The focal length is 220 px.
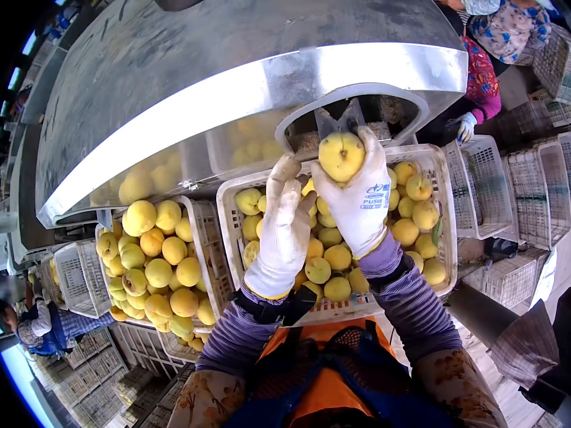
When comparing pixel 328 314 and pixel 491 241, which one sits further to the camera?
pixel 491 241

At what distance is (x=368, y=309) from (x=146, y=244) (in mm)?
551

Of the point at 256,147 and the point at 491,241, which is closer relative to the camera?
the point at 256,147

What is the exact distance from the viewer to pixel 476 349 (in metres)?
1.276

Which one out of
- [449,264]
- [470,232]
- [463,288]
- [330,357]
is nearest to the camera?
[330,357]

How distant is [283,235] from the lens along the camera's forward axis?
0.789ft

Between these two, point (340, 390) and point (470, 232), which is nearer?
point (340, 390)

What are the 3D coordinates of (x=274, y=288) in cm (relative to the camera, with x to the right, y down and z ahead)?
(-1.5, 9.3, 26.8)

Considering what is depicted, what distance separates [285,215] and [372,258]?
0.417ft

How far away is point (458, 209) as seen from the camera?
2.866ft

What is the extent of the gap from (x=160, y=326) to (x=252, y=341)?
378 millimetres

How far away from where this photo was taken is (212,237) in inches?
22.83

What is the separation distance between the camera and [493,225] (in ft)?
2.743

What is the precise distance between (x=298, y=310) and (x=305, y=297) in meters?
0.025

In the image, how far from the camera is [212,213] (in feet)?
1.950

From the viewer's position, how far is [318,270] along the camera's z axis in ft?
1.601

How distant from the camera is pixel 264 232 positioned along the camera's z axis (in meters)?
0.256

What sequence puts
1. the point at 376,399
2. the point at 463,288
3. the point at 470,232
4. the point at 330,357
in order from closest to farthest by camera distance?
the point at 376,399 < the point at 330,357 < the point at 470,232 < the point at 463,288

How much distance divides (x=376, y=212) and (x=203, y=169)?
0.391m

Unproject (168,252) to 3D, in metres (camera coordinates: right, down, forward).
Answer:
(-0.287, 0.089, 0.476)

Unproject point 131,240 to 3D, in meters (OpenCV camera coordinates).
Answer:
(-0.408, 0.065, 0.470)

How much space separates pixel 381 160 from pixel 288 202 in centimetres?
11.9

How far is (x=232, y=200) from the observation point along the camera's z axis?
20.60 inches
